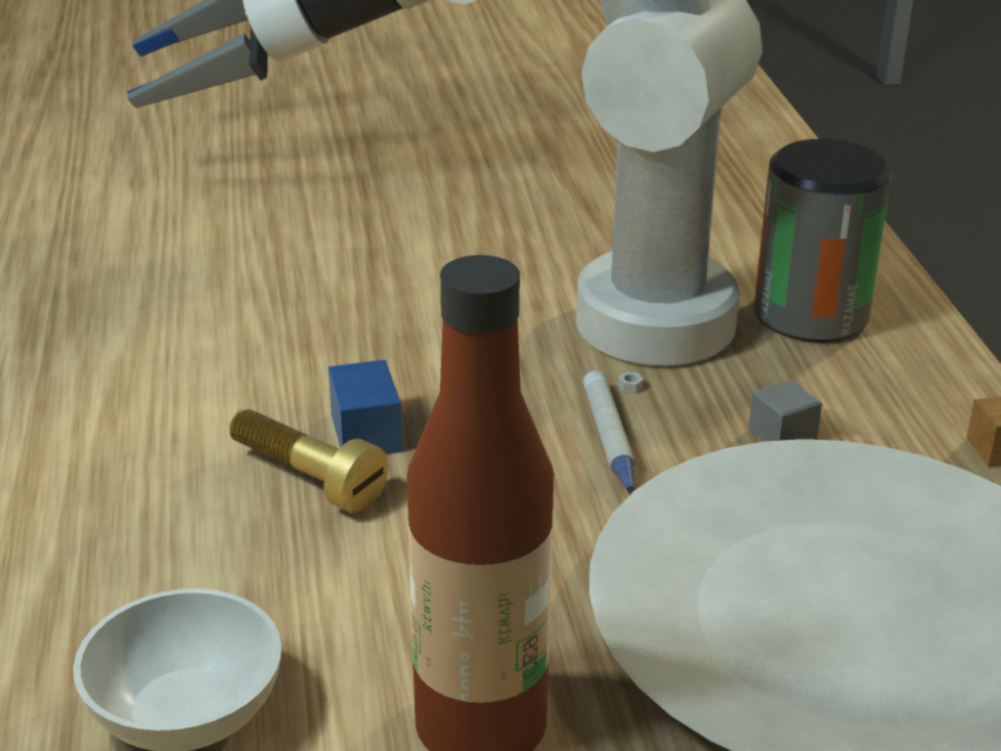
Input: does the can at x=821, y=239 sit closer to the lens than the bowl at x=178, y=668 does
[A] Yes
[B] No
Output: B
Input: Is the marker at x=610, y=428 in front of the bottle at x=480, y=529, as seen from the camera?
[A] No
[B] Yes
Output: A
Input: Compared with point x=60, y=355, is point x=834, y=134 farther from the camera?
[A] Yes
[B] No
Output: A
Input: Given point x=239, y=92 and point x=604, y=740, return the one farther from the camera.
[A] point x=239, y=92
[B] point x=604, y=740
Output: A
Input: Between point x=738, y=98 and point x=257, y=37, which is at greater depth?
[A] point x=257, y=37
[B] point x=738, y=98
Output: B
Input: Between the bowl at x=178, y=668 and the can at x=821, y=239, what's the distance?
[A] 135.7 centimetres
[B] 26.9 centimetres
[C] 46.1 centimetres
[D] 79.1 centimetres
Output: C
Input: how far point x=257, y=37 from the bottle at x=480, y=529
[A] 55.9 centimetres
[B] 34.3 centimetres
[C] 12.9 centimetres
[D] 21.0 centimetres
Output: A
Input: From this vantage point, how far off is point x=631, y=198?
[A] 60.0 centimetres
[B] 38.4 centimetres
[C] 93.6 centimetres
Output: C
